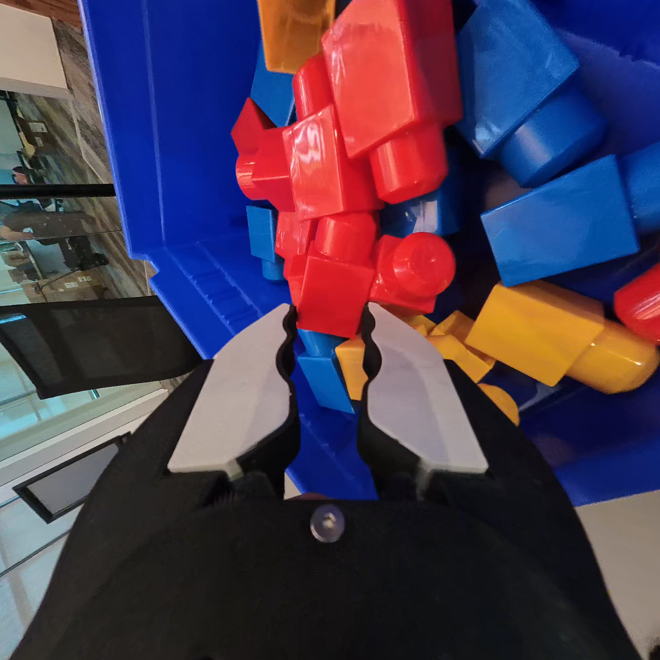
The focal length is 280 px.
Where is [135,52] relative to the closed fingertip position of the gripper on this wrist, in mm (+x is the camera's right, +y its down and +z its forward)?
(-101, -134, 1)

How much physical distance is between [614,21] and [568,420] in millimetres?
140

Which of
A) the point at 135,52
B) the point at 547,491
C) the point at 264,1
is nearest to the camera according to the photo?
the point at 547,491

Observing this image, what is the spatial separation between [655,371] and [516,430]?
0.08m

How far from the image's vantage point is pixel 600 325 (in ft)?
0.32

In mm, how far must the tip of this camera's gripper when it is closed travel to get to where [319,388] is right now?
52

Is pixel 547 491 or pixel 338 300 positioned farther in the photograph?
pixel 338 300

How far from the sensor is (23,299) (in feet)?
15.00

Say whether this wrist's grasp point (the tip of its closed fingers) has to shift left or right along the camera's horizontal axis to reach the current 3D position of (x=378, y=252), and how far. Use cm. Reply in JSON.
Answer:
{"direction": "right", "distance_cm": 2.1}

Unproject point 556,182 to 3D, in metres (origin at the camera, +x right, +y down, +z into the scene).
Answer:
(0.075, -0.049, 0.092)

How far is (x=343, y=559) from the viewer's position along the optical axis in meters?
0.04

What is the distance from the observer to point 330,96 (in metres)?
0.11

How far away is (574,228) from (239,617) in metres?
0.13

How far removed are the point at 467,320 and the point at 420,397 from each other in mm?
95

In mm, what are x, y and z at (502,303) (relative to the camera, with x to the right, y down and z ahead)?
(72, -11, 116)

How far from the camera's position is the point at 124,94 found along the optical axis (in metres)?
0.15

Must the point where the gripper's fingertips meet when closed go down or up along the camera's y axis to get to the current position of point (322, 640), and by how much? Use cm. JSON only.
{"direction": "down", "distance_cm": 5.2}

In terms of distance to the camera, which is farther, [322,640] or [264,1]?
[264,1]

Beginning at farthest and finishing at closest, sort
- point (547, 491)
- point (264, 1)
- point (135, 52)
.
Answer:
point (135, 52), point (264, 1), point (547, 491)

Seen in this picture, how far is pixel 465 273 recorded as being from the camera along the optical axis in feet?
0.50

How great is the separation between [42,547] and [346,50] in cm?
520.7

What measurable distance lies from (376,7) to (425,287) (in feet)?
0.29

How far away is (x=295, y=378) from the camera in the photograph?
188 millimetres

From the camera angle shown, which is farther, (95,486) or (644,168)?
(644,168)

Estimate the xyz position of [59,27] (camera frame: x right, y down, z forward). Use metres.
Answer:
(-2.164, -2.419, 2.213)

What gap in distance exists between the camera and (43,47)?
7.612 ft

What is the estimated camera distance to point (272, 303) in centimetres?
22.4
